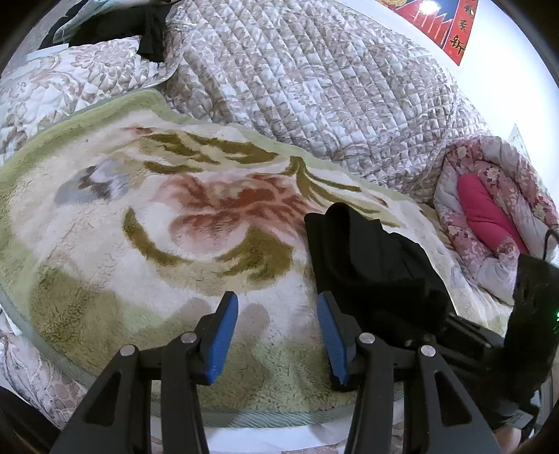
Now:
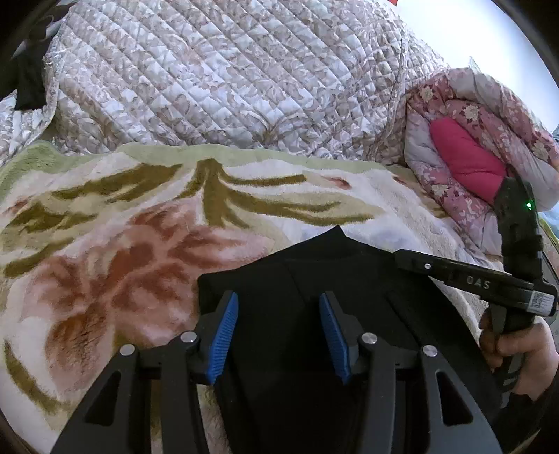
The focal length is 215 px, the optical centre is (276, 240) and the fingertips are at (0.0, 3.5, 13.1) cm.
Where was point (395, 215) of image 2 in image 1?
[413, 233]
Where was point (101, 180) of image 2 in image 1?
[224, 141]
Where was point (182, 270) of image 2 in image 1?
[291, 211]
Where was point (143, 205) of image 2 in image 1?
[254, 169]
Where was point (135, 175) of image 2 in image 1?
[246, 149]
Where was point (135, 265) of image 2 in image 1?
[262, 198]
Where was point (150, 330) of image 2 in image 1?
[277, 231]
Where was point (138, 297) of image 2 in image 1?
[269, 213]
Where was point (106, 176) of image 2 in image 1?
[227, 140]
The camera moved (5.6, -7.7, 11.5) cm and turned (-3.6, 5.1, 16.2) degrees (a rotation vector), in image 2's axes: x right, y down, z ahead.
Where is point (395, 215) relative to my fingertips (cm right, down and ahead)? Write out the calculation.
Same point in image 1: (413, 233)
Lens distortion: too large to triangulate
Depth: about 29.9 cm
Right of the camera: about 18.7 cm
Down from the camera: about -3.8 cm
Offset = (right, down, depth) - fingertips = (18.7, -3.8, 29.9) - (0.0, 3.5, 13.1) = (18.7, -7.3, 16.8) cm
If I closed now, would that point be between the fingertips? no
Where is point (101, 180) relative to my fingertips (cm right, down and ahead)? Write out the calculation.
Same point in image 1: (224, 141)
Lens distortion: too large to triangulate
Depth: about 19.5 cm
Right of the camera: about -21.8 cm
Down from the camera: about -7.5 cm
Offset = (right, down, depth) - fingertips = (-21.8, -7.5, 19.5) - (0.0, 3.5, 13.1) = (-21.8, -11.0, 6.4) cm
If I closed now, would that point be between the fingertips? no
